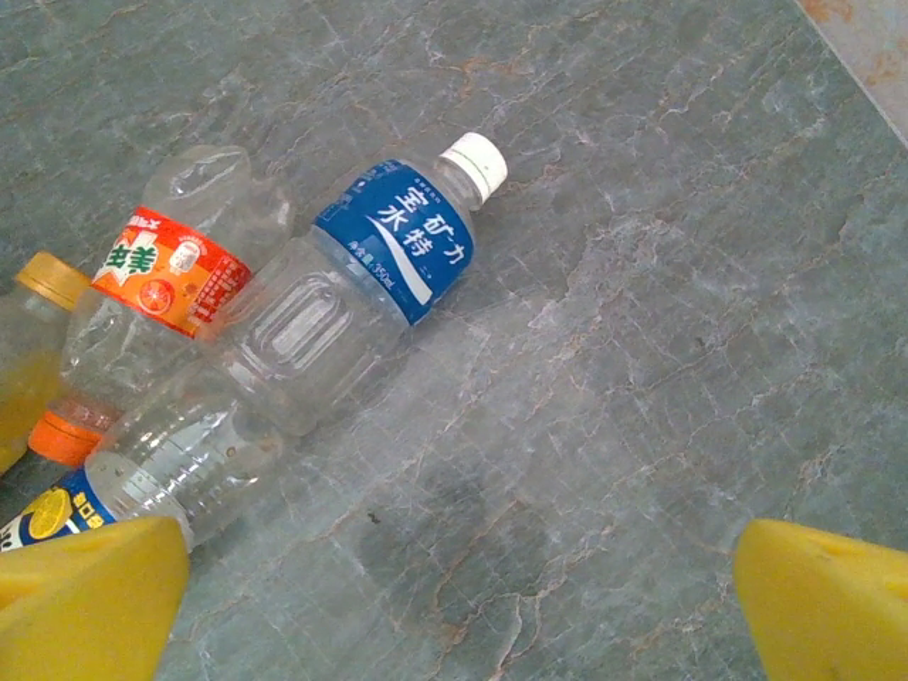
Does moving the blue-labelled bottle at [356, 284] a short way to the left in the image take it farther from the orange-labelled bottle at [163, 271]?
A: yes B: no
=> B
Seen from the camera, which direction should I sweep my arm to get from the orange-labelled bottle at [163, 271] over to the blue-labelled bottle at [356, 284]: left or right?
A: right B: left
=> A
